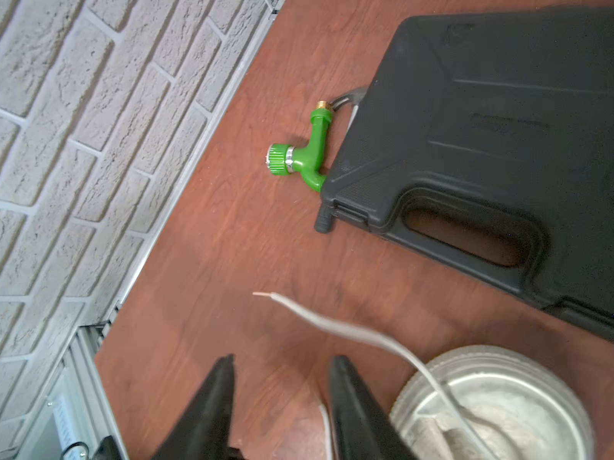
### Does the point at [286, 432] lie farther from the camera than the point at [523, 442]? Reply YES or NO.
YES

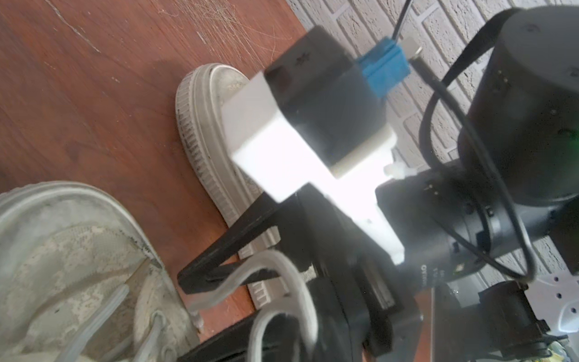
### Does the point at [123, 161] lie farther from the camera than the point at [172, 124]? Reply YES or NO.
NO

